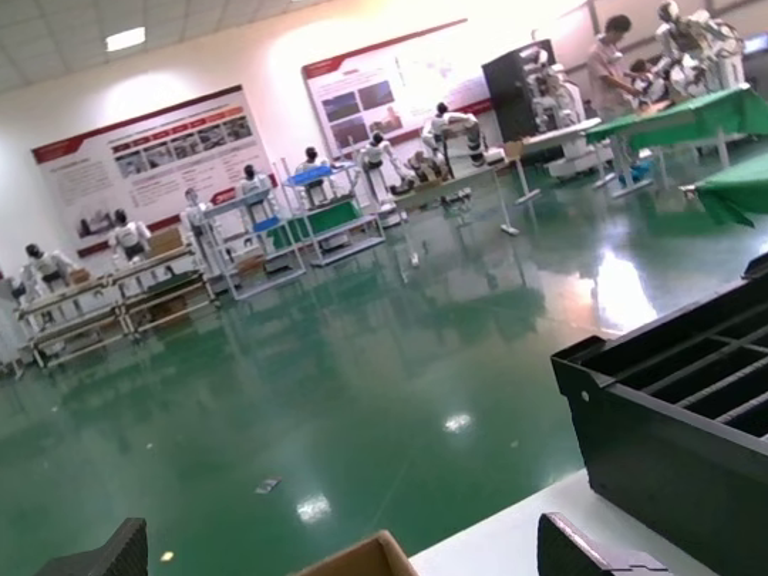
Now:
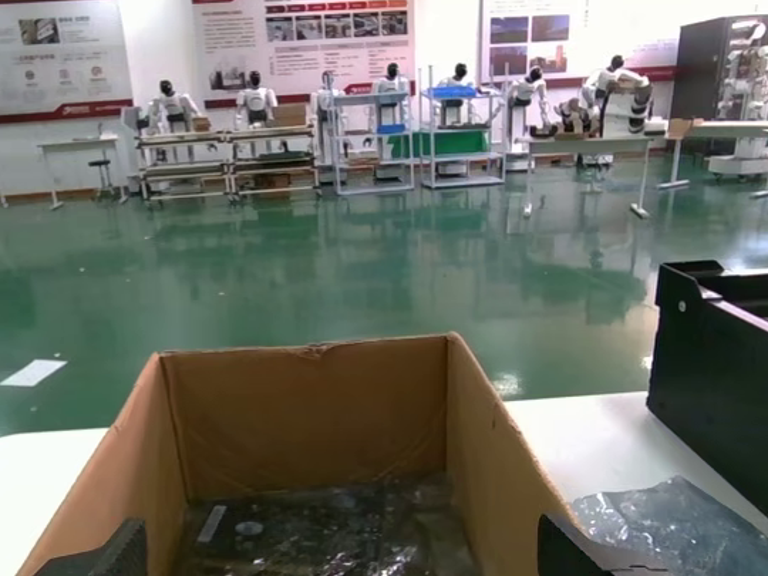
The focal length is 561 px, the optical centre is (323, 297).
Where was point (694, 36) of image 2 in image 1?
[495, 71]
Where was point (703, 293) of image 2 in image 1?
[598, 382]
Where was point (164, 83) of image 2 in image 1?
[29, 247]
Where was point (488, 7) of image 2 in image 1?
[316, 93]
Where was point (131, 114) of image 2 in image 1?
[4, 287]
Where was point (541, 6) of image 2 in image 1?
[362, 79]
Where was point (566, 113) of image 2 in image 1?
[416, 166]
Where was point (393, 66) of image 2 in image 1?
[248, 167]
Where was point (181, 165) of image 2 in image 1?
[71, 322]
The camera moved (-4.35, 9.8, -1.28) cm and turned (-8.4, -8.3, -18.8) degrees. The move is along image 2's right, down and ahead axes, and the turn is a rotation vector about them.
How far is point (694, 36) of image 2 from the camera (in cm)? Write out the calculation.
Match in image 1: (495, 71)
Lens distortion: small
Without the rotation = (495, 71) rotated by (8.4, 8.3, 18.8) degrees = (692, 44)
Shift in y = 44 − 36 = 8 px, too small to triangulate
Depth by eye ≈ 611.8 cm
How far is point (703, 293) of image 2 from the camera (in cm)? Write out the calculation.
Match in image 1: (598, 382)
Lens distortion: small
Without the rotation = (598, 382) rotated by (8.4, 8.3, 18.8) degrees = (665, 406)
Shift in y = 406 − 293 = 113 px
Pixels from centre = 406 − 297 = 109 px
Depth = (focal length × move down − pixels from centre × move ahead) / shift = (561 × 9.8 − 109 × (-1.28)) / 113 = (5497.8 − (-139.52)) / 113 = 5637.32 / 113 = 49.9 cm
